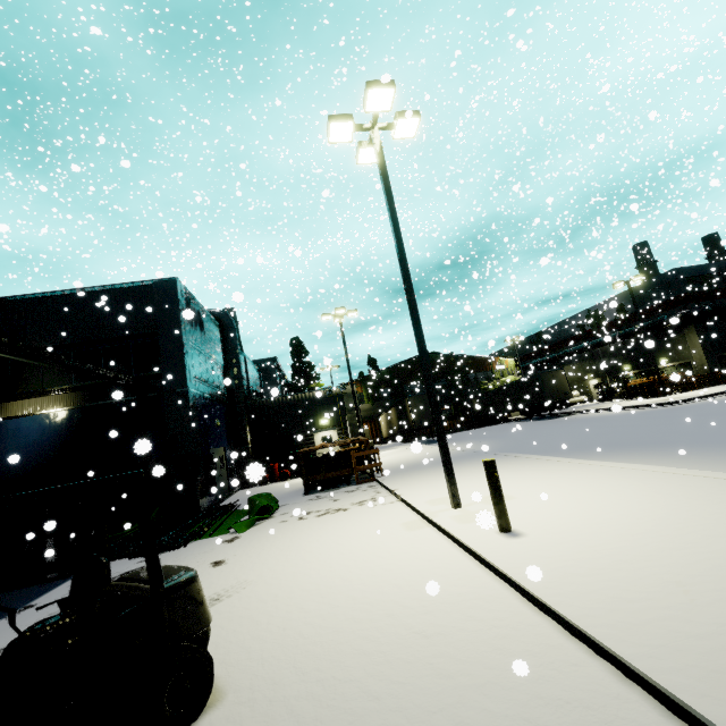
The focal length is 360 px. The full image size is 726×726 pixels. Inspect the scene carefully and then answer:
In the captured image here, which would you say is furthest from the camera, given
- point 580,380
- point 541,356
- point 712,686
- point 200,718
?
point 541,356

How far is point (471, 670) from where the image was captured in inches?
125

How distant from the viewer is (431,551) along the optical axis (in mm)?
6102

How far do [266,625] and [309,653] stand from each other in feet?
3.57

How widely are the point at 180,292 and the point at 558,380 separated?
30342mm

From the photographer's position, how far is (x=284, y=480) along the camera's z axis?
21219 mm

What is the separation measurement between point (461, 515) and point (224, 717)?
524cm

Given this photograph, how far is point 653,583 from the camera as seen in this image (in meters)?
3.71

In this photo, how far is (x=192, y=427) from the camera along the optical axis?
15.0 meters

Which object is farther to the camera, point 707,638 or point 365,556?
point 365,556

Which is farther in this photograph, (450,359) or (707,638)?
(450,359)

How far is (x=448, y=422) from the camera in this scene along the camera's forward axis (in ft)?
150

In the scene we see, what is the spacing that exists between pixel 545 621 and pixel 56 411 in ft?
58.1

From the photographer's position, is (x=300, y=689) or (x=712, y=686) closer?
(x=712, y=686)

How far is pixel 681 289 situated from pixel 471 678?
4173 centimetres

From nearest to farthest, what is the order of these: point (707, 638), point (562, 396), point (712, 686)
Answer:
point (712, 686)
point (707, 638)
point (562, 396)

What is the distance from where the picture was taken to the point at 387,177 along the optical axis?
9.29 m

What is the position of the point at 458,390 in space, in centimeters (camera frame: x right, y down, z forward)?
(1230, 357, 4659)

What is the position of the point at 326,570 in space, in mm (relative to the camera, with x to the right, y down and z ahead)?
(-628, 3524, 6180)

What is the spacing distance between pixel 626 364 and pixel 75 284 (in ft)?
157

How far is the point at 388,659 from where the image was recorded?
3533 millimetres

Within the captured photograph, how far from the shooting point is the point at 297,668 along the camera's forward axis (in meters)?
3.67

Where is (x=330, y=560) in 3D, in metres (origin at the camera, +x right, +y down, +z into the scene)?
(-0.59, 3.59, 6.57)
